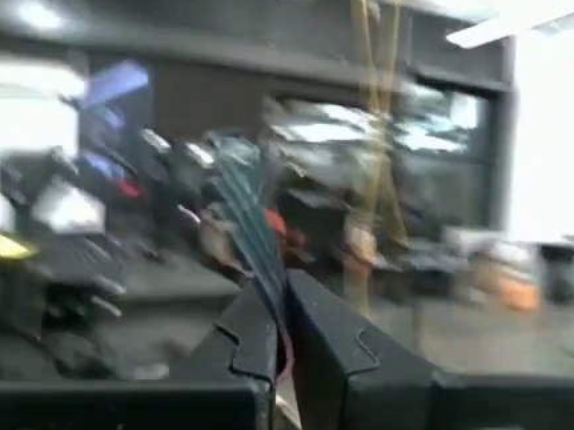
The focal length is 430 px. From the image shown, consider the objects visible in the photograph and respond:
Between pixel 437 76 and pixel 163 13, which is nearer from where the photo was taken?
pixel 163 13

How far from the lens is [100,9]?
3033 mm

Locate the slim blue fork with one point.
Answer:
(249, 228)

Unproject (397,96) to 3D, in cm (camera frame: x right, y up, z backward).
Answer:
(104.0, 113.0, -423.8)

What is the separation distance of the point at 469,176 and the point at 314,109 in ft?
6.257

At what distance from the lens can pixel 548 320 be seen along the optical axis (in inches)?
174.65

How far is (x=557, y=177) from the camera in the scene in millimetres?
4357

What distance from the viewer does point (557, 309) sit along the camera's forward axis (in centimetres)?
473.5

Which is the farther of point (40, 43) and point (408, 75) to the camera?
point (408, 75)

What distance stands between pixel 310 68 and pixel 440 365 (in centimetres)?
263.6

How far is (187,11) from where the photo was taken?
3.318 meters

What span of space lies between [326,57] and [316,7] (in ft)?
1.448

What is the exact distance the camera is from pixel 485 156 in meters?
4.730

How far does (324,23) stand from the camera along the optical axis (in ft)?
12.697

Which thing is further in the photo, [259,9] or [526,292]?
[526,292]

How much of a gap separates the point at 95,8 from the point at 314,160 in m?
2.132

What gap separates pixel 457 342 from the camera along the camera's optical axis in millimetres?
3813

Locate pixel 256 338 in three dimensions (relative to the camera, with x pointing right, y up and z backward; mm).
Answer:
(-5, -20, -69)
